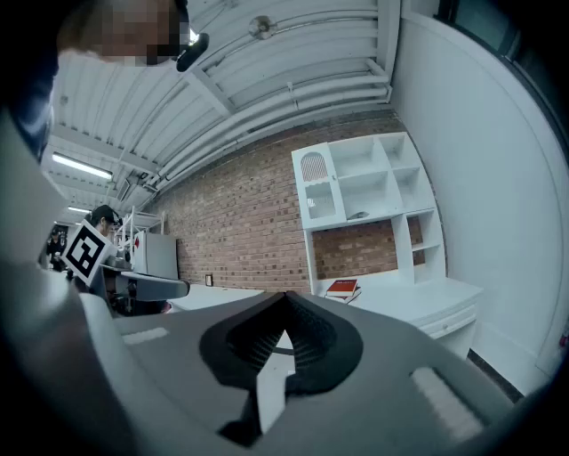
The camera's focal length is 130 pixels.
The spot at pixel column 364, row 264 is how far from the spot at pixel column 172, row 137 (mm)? About 2965mm.
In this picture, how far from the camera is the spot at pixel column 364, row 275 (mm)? 977mm from the camera.
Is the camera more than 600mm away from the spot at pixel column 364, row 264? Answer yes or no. Yes.
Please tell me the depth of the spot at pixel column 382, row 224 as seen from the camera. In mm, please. Roughly 1022mm.
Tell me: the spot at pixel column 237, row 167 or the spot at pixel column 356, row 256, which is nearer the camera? The spot at pixel column 356, row 256 is in front.
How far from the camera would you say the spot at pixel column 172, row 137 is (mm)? It's roughly 1477mm from the lens.
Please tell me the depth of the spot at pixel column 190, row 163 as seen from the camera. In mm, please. That's 1659mm.
